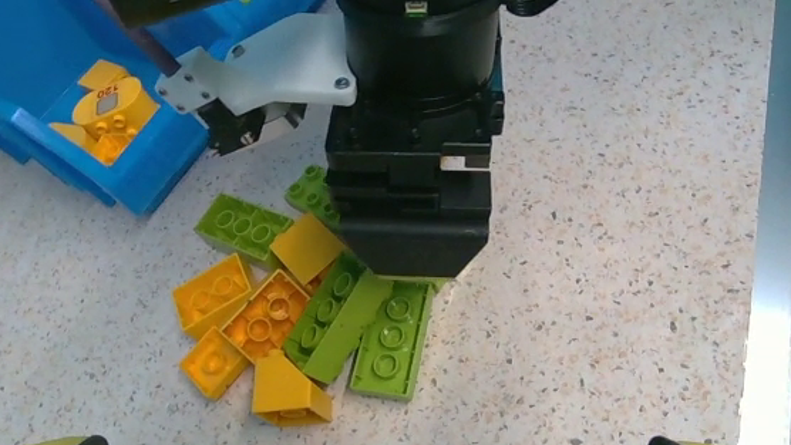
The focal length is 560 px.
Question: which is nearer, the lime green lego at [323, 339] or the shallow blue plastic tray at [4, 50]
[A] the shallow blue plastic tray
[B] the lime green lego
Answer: [B] the lime green lego

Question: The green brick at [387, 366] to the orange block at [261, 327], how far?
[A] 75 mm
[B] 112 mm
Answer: [A] 75 mm

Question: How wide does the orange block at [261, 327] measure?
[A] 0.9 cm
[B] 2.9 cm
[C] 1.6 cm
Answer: [B] 2.9 cm

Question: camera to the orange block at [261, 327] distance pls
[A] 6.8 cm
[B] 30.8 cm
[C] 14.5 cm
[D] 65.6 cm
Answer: [B] 30.8 cm

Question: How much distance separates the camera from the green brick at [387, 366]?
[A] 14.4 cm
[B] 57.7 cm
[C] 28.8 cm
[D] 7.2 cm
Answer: [C] 28.8 cm

